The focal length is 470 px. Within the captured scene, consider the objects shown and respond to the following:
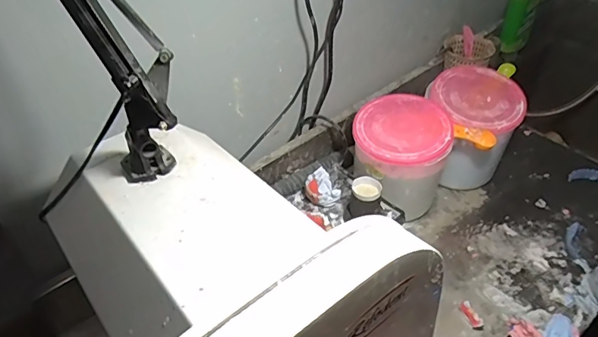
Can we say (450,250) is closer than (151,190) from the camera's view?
No

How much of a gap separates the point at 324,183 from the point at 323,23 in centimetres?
25.6

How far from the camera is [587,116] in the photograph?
1211 mm

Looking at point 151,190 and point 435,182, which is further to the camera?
point 435,182

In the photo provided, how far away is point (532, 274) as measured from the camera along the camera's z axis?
72.6 centimetres

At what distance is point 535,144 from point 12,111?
0.886 meters

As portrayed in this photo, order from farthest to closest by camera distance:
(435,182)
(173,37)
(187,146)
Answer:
1. (435,182)
2. (173,37)
3. (187,146)

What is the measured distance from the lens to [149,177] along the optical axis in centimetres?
44.4

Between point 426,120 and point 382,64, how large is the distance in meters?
0.227

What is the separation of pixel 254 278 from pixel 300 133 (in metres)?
0.518

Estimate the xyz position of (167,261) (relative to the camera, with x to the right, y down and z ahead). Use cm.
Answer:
(-10.4, 7.4, 36.8)

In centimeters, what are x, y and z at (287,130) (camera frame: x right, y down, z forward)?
(-1.9, -6.7, 81.9)

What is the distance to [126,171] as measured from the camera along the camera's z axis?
1.487 ft

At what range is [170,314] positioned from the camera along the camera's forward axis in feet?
1.116

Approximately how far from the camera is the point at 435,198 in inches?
33.07

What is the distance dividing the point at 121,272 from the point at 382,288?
8.36 inches

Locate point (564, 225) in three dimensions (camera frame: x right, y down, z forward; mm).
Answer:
(450, 97, 789)

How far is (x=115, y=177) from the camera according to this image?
0.452 meters

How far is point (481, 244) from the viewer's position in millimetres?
771

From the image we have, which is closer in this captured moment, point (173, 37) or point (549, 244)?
point (173, 37)

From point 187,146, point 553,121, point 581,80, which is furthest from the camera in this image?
point 553,121

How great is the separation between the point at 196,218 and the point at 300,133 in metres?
0.461

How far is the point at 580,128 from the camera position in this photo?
1.247m
